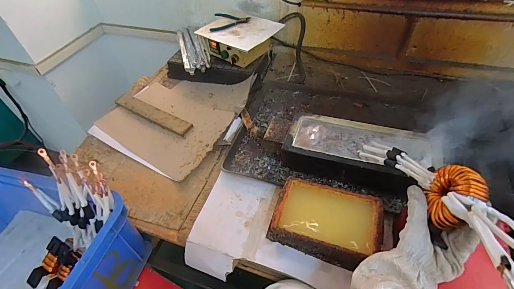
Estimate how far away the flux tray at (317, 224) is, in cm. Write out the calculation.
Edge pixels: (275, 205), (382, 241)
Physical size across the line of sight ≈ 23.2 cm
Size in the image = √((382 - 275)² + (241 - 205)²) = 113 px
Focal length ≈ 280 px
Depth = focal length · physical size / size in the image = 280 · 23.2 / 113 = 57.5 cm
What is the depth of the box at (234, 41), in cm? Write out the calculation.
Edge pixels: (195, 30), (269, 50)
Physical size across the line of sight ≈ 26.5 cm
Size in the image = √((269 - 195)² + (50 - 30)²) = 77 px
Depth = focal length · physical size / size in the image = 280 · 26.5 / 77 = 96.4 cm
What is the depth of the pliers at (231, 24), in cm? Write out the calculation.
Edge pixels: (209, 30), (250, 17)
Physical size across the line of sight ≈ 15.4 cm
Size in the image = √((250 - 209)² + (30 - 17)²) = 43 px
Depth = focal length · physical size / size in the image = 280 · 15.4 / 43 = 100.3 cm
